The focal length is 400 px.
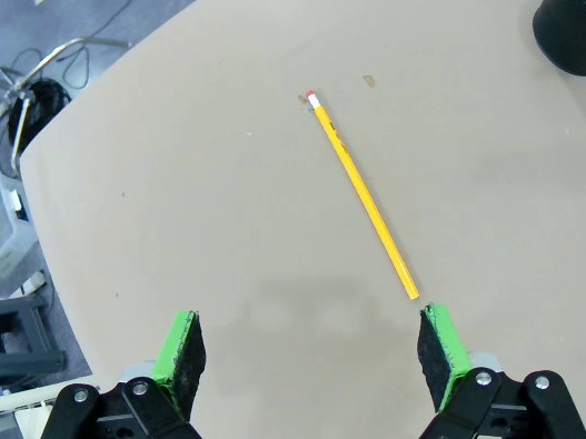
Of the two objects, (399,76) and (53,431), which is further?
(399,76)

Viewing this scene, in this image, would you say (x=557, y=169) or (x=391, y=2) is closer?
(x=557, y=169)

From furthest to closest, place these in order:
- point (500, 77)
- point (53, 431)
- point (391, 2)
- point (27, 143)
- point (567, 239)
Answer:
point (27, 143)
point (391, 2)
point (500, 77)
point (567, 239)
point (53, 431)

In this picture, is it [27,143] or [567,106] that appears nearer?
[567,106]

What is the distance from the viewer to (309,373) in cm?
30.4

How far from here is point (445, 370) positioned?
0.376 ft

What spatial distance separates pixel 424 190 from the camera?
0.978 feet

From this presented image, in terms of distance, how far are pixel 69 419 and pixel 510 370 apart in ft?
0.973

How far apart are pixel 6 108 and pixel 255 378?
201.2 centimetres

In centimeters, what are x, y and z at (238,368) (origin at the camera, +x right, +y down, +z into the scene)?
(-4.5, 12.4, 31.8)

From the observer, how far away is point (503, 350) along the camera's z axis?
0.885 ft

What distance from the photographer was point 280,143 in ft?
1.083

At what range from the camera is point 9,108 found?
161.3 centimetres

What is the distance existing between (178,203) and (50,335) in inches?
59.47

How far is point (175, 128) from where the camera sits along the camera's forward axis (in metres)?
0.357

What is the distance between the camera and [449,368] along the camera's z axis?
0.111 meters

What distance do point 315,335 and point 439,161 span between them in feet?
0.546

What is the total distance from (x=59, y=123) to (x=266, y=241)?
11.21 inches

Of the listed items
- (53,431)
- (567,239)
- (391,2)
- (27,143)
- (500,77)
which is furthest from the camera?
(27,143)

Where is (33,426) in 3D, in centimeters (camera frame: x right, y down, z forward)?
(-78.5, 63.2, 93.0)

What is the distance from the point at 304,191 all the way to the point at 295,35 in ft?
0.477

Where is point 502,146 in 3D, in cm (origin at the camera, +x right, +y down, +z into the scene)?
(16.5, -5.7, 28.6)

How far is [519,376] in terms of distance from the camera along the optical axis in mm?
264
